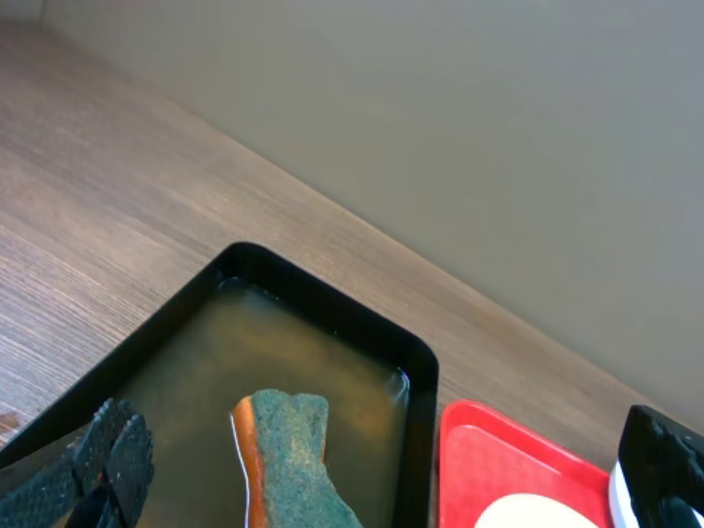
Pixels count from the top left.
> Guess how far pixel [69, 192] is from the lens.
392 mm
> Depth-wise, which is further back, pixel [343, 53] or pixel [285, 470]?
pixel [343, 53]
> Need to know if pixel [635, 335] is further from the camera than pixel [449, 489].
yes
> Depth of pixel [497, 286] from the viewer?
627 mm
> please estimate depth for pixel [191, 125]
599 mm
